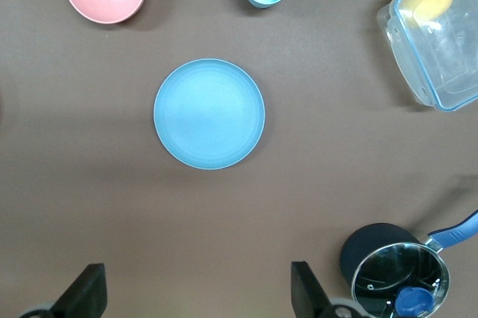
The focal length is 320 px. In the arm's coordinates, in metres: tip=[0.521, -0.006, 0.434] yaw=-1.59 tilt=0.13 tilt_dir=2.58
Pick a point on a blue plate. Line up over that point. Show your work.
Blue plate: pixel (208, 114)
Going straight down, the gripper lands at: (227, 132)
Offset right in the image: about -0.034 m
Offset up in the image: about 0.033 m
Image right, in the arm's axes = (cos(yaw), sin(yaw)) = (cos(-1.59), sin(-1.59)) = (-0.019, -1.000)
Image up, in the arm's axes = (-sin(yaw), cos(yaw)) = (1.000, -0.019)
Move = offset right * image right + offset up * image up = -0.034 * (-0.019, -1.000) + 0.033 * (1.000, -0.019) = (0.034, 0.033) m
New position = tip + move = (0.521, -0.006) + (0.034, 0.033) = (0.555, 0.027) m
Distance to move = sqrt(0.034^2 + 0.033^2) = 0.047 m
Already lined up (within 0.02 m)? 0.047 >= 0.02, so no
